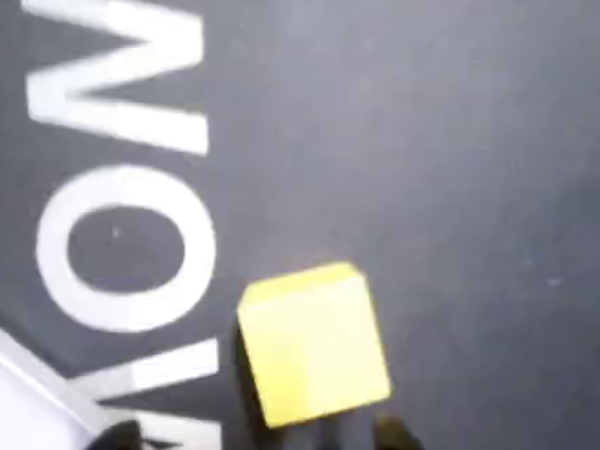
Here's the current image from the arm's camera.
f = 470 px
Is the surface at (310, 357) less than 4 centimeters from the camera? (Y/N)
N
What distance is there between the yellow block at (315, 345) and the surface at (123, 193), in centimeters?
6.0 centimeters
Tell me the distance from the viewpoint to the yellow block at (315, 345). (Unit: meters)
0.104 meters
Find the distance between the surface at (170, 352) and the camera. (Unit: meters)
0.126 meters
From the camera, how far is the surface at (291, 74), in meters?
0.122 meters
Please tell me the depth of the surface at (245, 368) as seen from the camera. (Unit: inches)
5.1 inches
